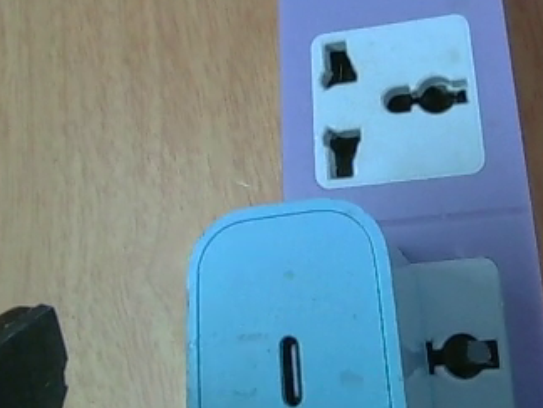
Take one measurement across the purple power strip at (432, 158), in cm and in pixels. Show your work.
Real size ≈ 4.8 cm
Edges: (284, 180), (521, 146)
Size in pixels = √((521 − 284)² + (180 − 146)²) = 239 px
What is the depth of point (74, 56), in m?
0.193
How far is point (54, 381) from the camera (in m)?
0.093
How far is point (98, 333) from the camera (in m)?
0.165
